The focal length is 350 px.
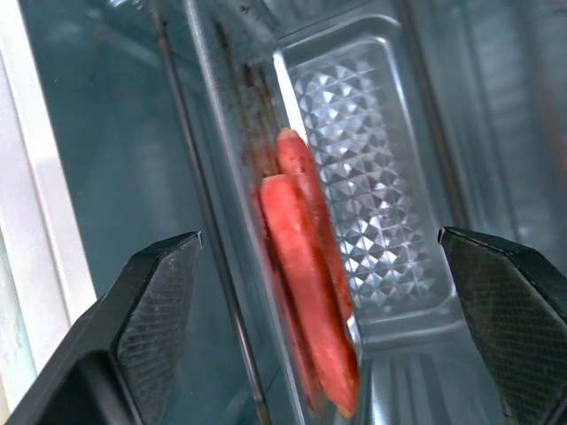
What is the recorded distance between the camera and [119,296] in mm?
67

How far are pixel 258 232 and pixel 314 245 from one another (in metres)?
0.025

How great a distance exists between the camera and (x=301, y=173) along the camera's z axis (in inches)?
6.81

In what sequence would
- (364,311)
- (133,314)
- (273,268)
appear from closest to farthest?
(133,314), (273,268), (364,311)

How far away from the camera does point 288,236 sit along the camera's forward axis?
13.7 centimetres

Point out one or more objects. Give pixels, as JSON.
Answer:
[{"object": "sausage tray", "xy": [355, 168]}]

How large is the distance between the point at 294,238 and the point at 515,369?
0.082 m

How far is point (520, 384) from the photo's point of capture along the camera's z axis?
0.068 meters

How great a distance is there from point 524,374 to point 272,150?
129 mm

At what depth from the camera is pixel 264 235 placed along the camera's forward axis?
0.445 ft

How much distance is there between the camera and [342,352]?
0.491ft

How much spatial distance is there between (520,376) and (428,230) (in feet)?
0.714

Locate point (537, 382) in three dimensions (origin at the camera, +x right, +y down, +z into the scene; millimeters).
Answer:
(48, 31, 64)

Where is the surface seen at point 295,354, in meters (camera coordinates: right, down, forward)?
(0.007, 0.056, 0.138)

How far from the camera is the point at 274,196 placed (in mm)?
136

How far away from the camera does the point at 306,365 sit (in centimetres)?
14.6

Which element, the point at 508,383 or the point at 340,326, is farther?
the point at 340,326

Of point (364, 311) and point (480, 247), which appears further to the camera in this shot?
point (364, 311)
